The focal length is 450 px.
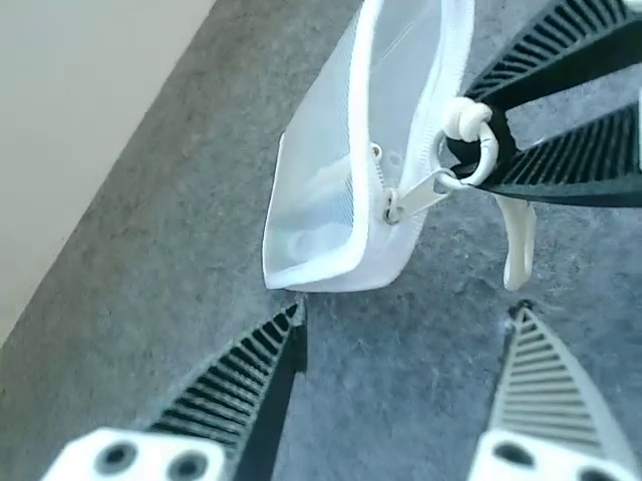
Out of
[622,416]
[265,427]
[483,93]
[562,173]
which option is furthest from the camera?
[622,416]

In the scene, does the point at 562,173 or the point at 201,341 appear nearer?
the point at 562,173

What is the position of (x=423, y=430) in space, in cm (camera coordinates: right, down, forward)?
(5.8, 10.8, 25.8)

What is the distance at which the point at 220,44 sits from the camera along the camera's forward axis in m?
0.443

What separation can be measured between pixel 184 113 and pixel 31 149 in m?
0.159

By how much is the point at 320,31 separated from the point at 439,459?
0.331m

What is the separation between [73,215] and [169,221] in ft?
0.514

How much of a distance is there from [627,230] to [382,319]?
144mm

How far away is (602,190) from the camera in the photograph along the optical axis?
0.113m

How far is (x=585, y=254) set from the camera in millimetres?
251

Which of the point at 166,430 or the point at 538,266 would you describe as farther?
the point at 538,266

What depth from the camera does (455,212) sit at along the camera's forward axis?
0.285m

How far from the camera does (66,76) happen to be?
1.460 ft

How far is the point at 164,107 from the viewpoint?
44.9 centimetres

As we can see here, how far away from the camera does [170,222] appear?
1.312 ft

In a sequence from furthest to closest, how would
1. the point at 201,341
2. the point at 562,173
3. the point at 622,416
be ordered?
1. the point at 201,341
2. the point at 622,416
3. the point at 562,173

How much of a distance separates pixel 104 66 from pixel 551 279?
1.490 feet

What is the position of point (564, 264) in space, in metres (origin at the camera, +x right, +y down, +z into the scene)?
(0.135, 0.013, 0.253)

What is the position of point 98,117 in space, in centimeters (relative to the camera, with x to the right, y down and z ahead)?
(-23.3, -12.9, 47.7)

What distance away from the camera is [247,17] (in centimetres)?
43.7

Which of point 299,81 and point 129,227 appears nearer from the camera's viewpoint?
point 299,81

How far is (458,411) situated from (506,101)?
17.6 centimetres

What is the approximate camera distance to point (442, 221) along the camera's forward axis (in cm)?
28.7
